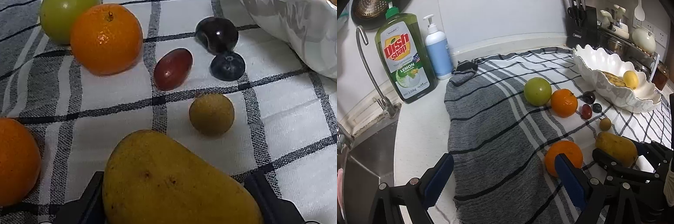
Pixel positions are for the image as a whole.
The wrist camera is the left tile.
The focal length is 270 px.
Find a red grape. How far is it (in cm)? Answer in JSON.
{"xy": [172, 69], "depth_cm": 15.7}
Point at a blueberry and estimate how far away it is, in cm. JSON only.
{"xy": [228, 65], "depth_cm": 16.2}
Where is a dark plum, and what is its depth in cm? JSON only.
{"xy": [217, 34], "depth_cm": 17.3}
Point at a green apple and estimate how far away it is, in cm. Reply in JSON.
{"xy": [67, 9], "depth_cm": 16.7}
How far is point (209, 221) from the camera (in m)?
0.080
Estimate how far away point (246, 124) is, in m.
0.147
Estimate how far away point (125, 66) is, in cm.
16.6
